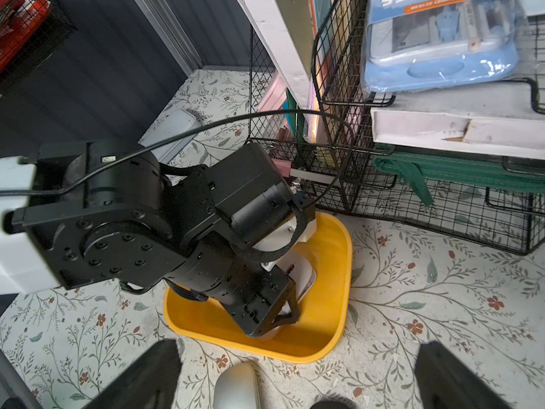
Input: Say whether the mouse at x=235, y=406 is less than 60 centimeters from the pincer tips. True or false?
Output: True
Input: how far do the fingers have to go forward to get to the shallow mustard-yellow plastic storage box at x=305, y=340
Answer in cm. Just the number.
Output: 16.5
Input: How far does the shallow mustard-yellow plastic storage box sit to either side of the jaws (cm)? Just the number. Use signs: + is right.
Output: 0.2
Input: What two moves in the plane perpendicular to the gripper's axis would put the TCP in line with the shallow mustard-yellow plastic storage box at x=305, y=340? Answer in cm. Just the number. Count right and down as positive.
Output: 0.2, 20.4
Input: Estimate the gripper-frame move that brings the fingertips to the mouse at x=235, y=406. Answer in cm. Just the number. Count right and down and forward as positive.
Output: -7.9, 26.4, 12.8
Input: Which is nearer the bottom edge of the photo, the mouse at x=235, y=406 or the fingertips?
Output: The mouse at x=235, y=406
